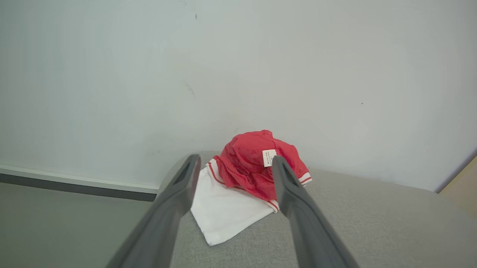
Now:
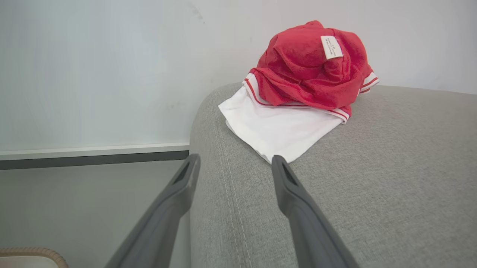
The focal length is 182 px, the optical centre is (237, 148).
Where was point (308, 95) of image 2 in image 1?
[251, 186]
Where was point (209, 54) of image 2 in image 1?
[196, 120]
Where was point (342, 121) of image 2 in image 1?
[273, 211]
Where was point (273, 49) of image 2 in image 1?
[231, 147]
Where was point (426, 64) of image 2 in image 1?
[379, 154]
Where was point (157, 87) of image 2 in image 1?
[145, 136]
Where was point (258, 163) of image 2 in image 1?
[198, 238]
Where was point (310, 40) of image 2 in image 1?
[257, 148]
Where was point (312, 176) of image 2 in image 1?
[232, 258]
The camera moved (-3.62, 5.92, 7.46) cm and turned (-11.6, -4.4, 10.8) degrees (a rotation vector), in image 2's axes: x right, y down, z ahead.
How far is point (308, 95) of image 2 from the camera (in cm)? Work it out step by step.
Match in image 1: (251, 186)
Lens distortion: small
Without the rotation = (251, 186) rotated by (11.6, 4.4, -10.8) degrees = (268, 144)
Disparity in y = 144 - 95 = 49 px
Pixels from centre = 144 - 148 = -4 px
Depth = (focal length * move down - pixels from centre * move ahead) / disparity = (182 * 5.92 - (-4) * 7.46) / 49 = (1077.44 - (-29.84)) / 49 = 1107.28 / 49 = 22.6 cm
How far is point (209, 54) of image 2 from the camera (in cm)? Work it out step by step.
Match in image 1: (196, 120)
Lens distortion: small
Without the rotation = (196, 120) rotated by (11.6, 4.4, -10.8) degrees = (201, 89)
Disparity in y = 89 - 54 = 35 px
Pixels from centre = 89 - 148 = -59 px
Depth = (focal length * move down - pixels from centre * move ahead) / disparity = (182 * 5.92 - (-59) * 7.46) / 35 = (1077.44 - (-440.14)) / 35 = 1517.58 / 35 = 43.4 cm
